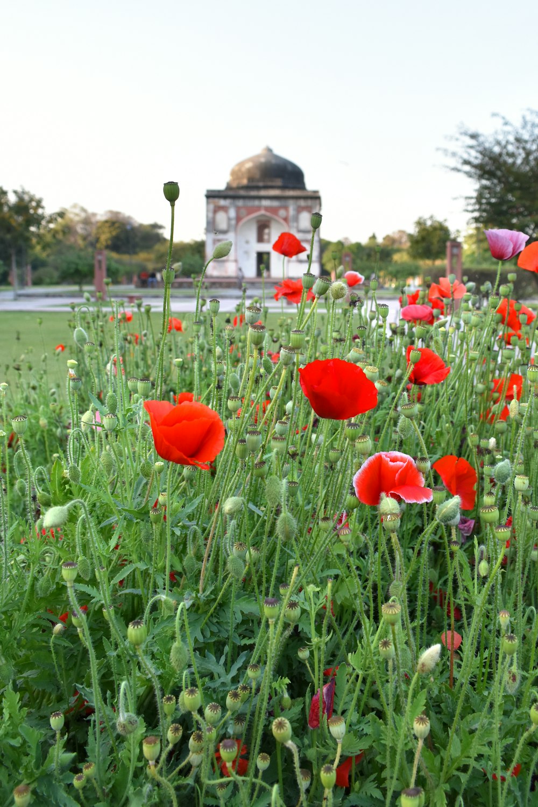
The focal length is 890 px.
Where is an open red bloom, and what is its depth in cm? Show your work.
Position in the image: (337, 389)
Edges: (299, 374), (376, 403)
Span in pixels = sqrt((376 - 299)**2 + (403 - 374)**2) = 82 px
Real span ~ 8.9 cm
Depth = focal length * real span / span in pixels = 890 * 8.9 / 82 = 96.6 cm
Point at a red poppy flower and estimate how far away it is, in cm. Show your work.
Position in the image: (185, 432)
Edges: (143, 406), (221, 450)
Span in pixels = sqrt((221 - 143)**2 + (450 - 406)**2) = 90 px
Real span ~ 9.6 cm
Depth = focal length * real span / span in pixels = 890 * 9.6 / 90 = 94.9 cm
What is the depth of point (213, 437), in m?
0.969
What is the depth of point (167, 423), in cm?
96.4
